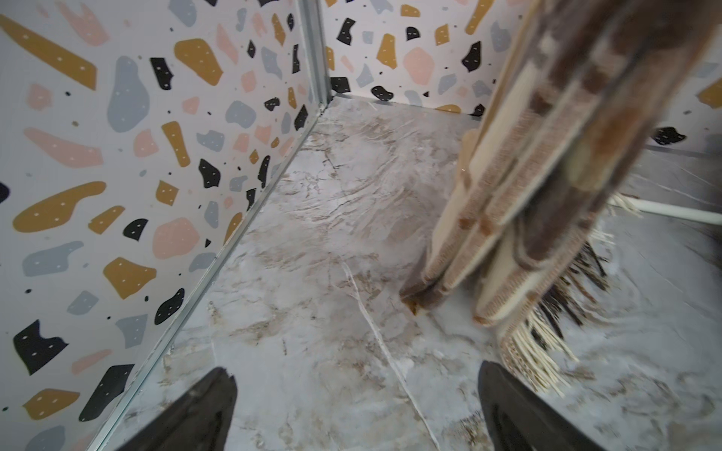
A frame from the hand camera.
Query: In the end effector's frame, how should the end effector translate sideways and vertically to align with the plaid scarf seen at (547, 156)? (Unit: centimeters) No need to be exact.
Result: Right 8cm, then up 7cm.
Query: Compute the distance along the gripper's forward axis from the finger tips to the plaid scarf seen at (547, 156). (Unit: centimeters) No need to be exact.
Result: 5cm.
